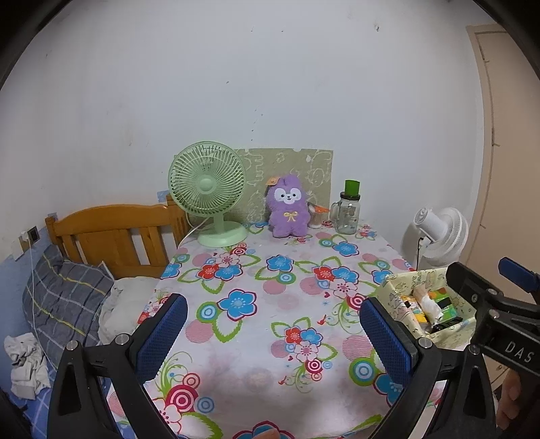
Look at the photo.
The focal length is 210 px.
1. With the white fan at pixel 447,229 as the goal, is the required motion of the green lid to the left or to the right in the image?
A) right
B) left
A)
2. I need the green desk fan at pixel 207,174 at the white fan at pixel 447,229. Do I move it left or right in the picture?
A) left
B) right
B)
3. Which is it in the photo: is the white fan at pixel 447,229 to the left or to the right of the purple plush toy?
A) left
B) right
B)
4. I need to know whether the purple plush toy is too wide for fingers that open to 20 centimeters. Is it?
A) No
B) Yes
A)
